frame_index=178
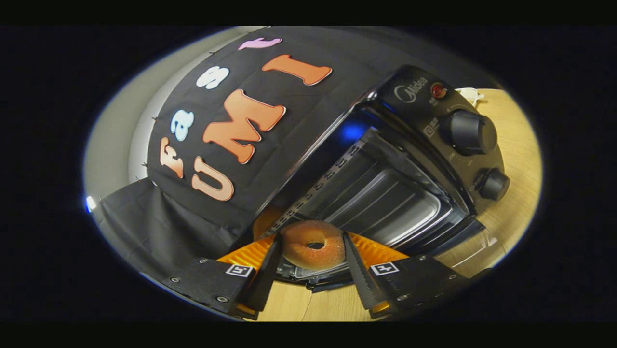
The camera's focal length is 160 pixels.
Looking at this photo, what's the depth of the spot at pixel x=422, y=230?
0.121 m
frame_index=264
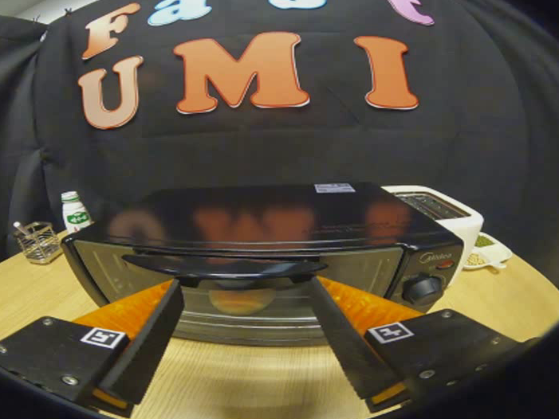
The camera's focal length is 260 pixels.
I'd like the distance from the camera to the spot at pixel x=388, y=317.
0.098 m
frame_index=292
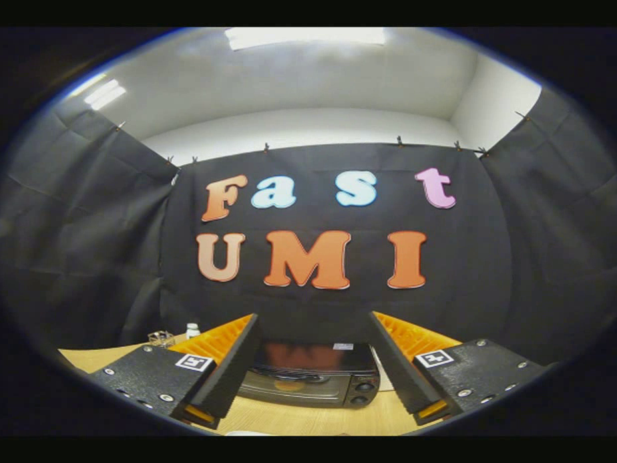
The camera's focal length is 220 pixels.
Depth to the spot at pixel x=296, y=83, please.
1.559 m
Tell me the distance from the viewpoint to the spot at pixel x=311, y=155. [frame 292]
1.031 m
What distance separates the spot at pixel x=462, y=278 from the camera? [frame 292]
0.724 m
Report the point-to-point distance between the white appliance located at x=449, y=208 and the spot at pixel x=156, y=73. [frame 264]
0.854 m
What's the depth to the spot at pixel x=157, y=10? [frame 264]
0.497 m
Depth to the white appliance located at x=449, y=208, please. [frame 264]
0.375 m
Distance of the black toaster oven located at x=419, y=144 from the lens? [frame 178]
0.091 m
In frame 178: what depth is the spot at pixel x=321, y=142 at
0.097 m
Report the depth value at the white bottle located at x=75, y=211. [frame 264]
0.417 m
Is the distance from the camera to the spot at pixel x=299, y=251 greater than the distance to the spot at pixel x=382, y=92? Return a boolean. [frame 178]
true
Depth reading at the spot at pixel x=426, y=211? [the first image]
0.123 m
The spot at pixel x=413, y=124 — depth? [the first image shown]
0.082 m
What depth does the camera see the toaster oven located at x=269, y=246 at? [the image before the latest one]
0.186 m
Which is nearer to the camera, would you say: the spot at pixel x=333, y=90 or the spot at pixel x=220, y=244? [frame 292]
the spot at pixel x=220, y=244
